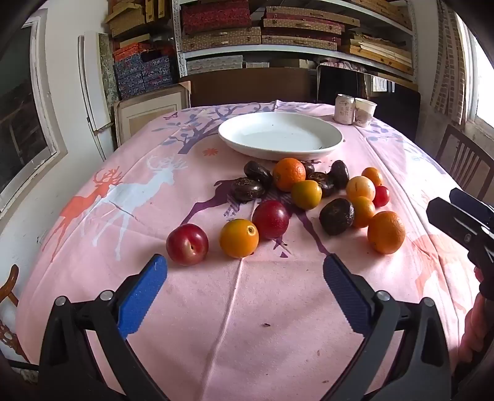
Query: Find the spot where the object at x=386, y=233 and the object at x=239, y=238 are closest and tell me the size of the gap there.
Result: About 11.4 cm.
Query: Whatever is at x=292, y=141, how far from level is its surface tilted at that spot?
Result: About 1°.
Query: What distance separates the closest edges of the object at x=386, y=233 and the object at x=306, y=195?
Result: About 6.5 cm.
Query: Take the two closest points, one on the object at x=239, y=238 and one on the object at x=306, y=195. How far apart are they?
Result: About 7.0 cm.
